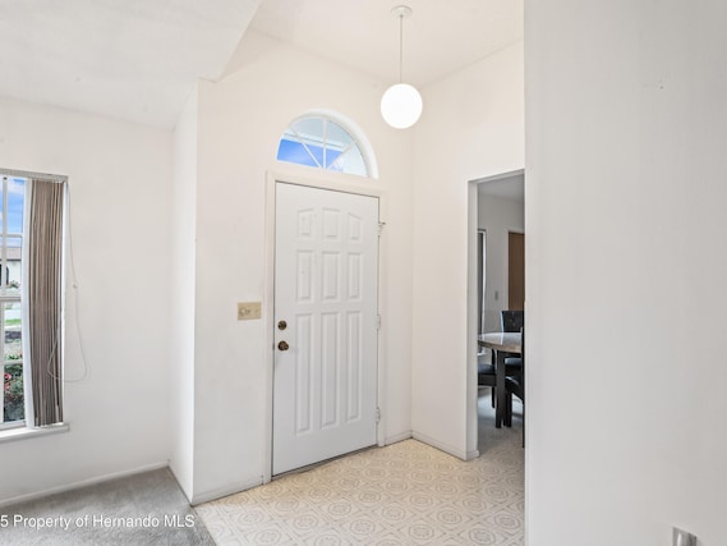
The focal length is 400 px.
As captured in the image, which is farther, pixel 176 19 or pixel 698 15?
pixel 176 19

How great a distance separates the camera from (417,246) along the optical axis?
335cm

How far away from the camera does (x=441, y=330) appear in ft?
10.3

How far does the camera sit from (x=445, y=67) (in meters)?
3.01

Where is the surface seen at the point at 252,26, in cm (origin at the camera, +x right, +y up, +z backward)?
(-70, 155, -251)

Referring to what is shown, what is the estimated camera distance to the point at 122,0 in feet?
5.36

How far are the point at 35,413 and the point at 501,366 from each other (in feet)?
11.1

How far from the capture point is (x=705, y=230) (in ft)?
2.72

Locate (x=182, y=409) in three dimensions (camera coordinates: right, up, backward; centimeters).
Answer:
(-118, -89, -260)

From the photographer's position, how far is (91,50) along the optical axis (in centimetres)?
195

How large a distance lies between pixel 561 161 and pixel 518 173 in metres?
1.68

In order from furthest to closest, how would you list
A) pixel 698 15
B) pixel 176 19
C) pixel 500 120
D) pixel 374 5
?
pixel 500 120 → pixel 374 5 → pixel 176 19 → pixel 698 15

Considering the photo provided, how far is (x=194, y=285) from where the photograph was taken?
2367 mm

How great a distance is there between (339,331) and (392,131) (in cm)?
168

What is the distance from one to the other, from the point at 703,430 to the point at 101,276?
3.08 metres

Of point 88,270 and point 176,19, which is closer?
point 176,19

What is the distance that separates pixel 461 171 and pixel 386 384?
1.77 m

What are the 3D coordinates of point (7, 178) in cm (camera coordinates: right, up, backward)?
(-215, 57, -243)

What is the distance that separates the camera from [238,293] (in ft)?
8.23

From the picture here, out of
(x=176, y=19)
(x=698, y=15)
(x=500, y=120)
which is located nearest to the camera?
(x=698, y=15)

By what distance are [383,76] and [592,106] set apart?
7.96 feet

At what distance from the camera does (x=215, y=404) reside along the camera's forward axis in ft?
7.93
